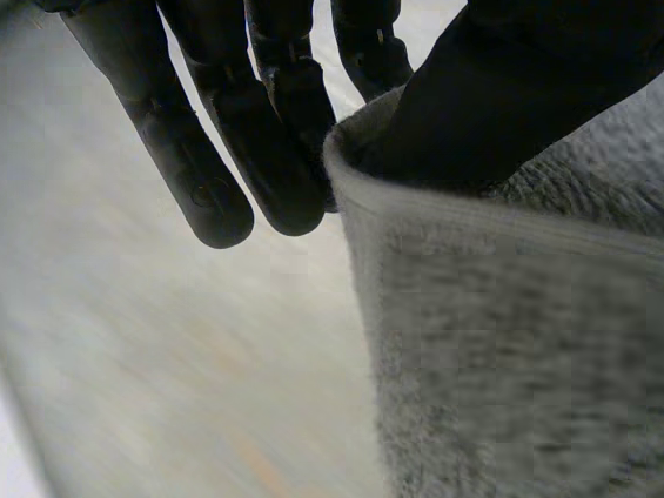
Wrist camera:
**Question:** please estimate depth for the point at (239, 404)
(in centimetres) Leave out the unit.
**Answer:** 57.1

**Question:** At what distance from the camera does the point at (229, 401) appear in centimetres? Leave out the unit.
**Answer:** 57.5

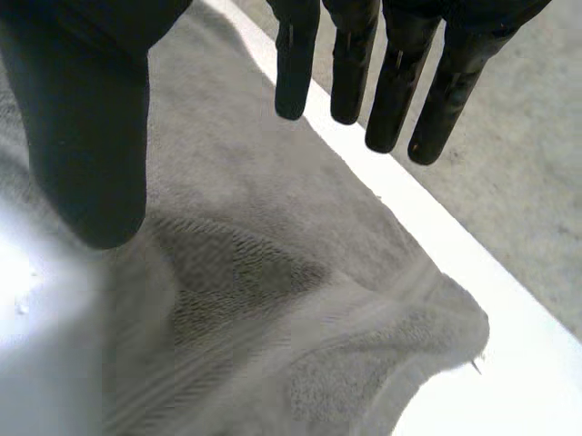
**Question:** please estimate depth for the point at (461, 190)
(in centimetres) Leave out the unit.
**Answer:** 61.7

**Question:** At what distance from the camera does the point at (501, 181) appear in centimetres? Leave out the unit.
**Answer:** 58.2

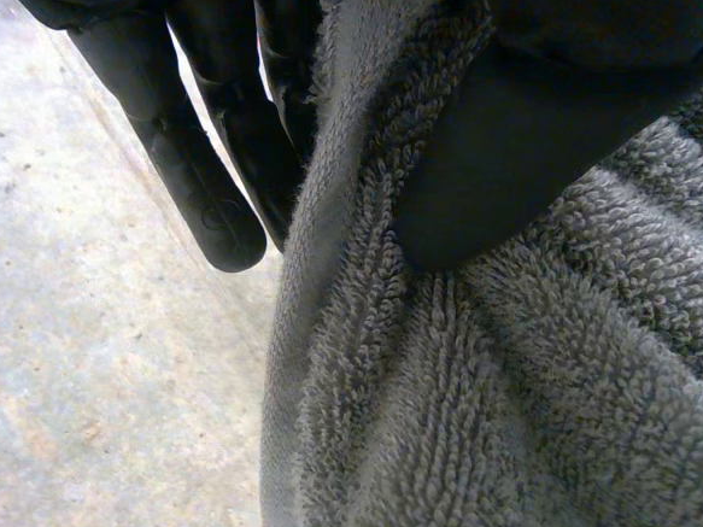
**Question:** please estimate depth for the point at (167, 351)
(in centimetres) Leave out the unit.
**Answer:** 70.1

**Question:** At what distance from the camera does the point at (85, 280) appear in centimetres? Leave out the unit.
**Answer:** 68.8

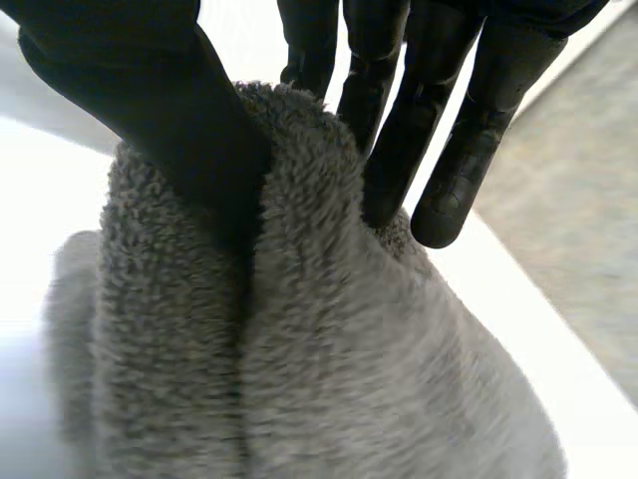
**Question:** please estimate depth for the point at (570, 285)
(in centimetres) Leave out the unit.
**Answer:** 64.7

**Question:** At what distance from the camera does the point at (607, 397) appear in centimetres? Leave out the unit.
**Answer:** 51.4

